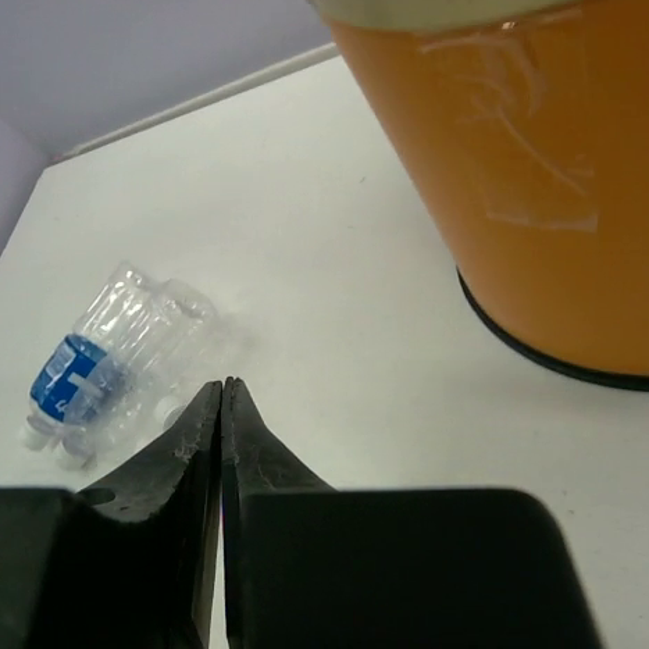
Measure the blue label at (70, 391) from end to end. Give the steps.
Real size ≈ 7.8 cm
Edge pixels: (53, 417), (100, 348)
Size in pixels = sqrt((100 - 53)^2 + (417 - 348)^2) = 83 px
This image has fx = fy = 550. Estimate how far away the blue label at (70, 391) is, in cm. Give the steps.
Depth = focal length * real size / size in pixels = 550 * 7.8 / 83 = 51.7 cm
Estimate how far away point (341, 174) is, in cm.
51.1
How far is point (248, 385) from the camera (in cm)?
45.0
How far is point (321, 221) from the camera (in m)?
0.494
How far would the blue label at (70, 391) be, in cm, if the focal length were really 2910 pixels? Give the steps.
Depth = focal length * real size / size in pixels = 2910 * 7.8 / 83 = 273.5 cm
